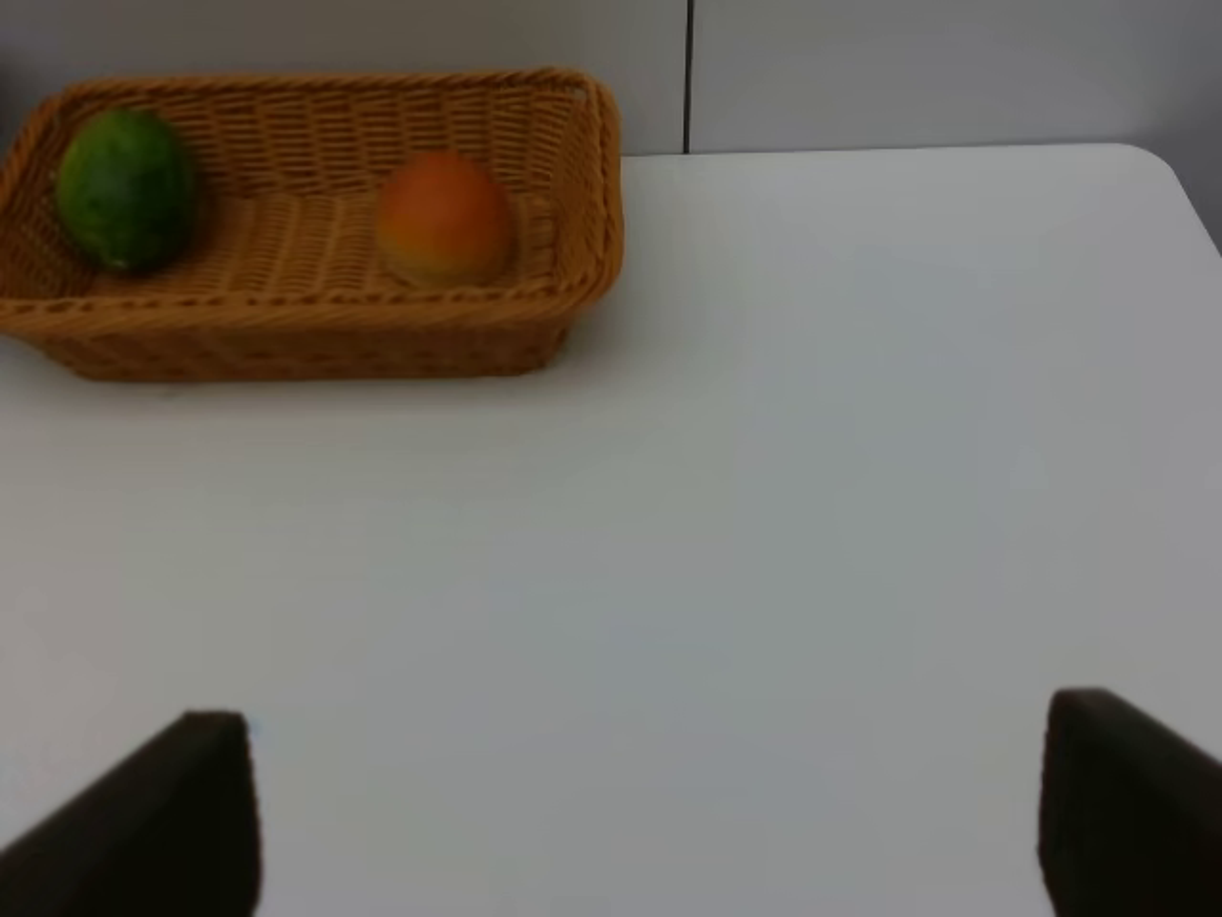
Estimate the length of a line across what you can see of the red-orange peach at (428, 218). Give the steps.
Real size ≈ 6.6 cm
Edge pixels: (377, 218), (514, 218)
Apparent size = 514 − 377 = 137 px
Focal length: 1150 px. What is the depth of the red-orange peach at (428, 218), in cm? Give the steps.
Distance from the camera = focal length × real size / apparent size = 1150 × 6.6 / 137 = 55.4 cm
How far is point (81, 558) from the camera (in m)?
0.477
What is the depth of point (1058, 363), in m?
0.536
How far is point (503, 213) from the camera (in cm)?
56.6
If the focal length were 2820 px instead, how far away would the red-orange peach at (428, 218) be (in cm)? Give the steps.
Distance from the camera = focal length × real size / apparent size = 2820 × 6.6 / 137 = 135.9 cm
